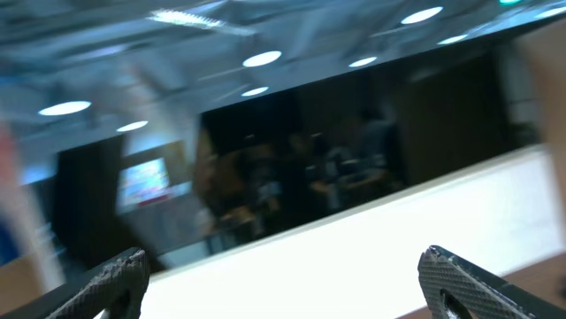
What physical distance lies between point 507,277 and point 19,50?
3.159 metres

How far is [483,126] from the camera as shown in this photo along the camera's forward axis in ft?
3.331

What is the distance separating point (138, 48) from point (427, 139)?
238.3cm

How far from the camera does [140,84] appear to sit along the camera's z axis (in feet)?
7.933

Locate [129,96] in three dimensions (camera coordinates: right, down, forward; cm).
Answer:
(-131.8, -53.9, 240.9)

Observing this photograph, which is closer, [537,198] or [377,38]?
[537,198]

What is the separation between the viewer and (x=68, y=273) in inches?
32.06

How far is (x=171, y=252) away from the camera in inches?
34.14

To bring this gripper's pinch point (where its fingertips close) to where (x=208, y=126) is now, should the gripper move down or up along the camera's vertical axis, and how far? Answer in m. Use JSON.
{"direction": "up", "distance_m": 0.142}

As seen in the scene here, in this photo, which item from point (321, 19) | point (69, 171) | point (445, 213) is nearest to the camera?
point (69, 171)

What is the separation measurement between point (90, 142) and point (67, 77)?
6.664ft

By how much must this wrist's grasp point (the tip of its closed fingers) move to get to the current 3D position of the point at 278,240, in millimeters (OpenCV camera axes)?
(-22, 212, 784)

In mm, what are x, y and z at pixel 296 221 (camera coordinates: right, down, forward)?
(36, 202, 941)

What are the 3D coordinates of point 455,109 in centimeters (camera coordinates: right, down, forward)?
(59.9, -17.8, 100.4)

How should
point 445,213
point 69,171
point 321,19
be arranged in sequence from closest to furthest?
point 69,171 < point 445,213 < point 321,19

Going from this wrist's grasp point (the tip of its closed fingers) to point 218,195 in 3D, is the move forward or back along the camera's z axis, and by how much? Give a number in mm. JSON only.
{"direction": "forward", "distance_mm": 811}

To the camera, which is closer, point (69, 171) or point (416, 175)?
point (69, 171)

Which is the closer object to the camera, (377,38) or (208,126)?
(208,126)

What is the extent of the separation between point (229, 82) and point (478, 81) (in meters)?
1.981

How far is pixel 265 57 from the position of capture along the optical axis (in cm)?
249.0

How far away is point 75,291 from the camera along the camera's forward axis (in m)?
0.064

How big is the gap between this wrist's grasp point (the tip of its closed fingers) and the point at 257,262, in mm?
823

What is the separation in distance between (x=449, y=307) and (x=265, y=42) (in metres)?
2.623

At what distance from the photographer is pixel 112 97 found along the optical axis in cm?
239.2

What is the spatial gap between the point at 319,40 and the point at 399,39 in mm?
732

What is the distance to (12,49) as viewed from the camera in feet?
6.746

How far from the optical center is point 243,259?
860 mm
